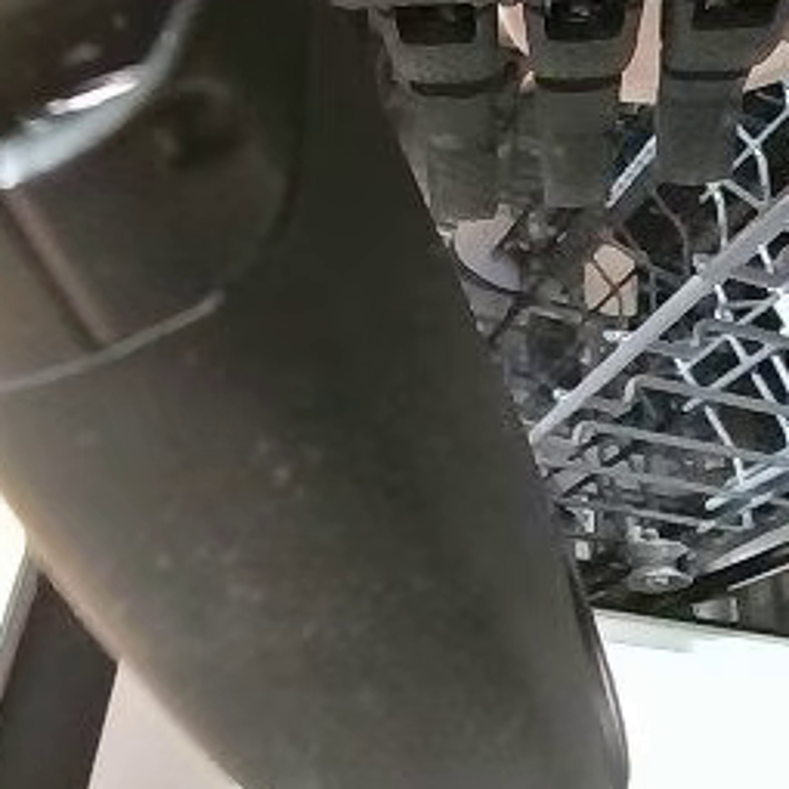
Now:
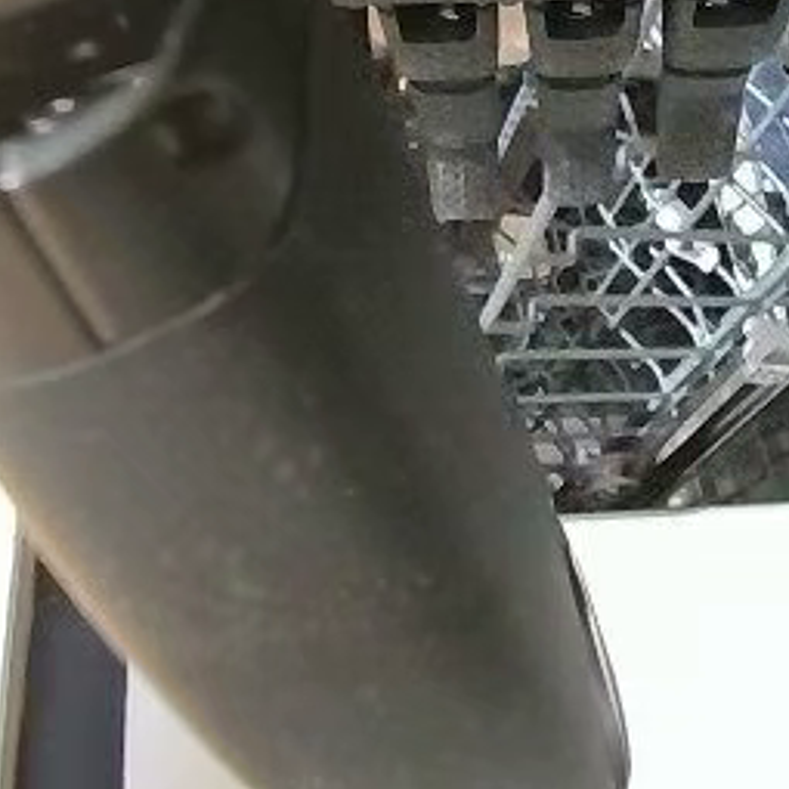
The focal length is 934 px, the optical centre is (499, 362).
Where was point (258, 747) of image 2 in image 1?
on the gripper
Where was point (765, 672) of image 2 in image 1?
out of view
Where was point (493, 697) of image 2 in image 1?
on the gripper
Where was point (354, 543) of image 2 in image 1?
on the gripper
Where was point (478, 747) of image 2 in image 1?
on the gripper
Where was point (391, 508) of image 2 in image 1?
on the gripper
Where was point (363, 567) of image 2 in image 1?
on the gripper
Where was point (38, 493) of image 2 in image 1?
on the gripper
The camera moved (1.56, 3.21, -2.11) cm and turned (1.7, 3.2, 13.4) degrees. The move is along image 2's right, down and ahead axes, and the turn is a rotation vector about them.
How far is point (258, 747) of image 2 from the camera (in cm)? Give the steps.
Match in image 1: it moves with the camera, so can't triangulate
Estimated depth ~ 7.8 cm
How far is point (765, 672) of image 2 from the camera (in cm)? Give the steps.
Match in image 1: out of view, so can't triangulate
Estimated depth ~ 38.5 cm
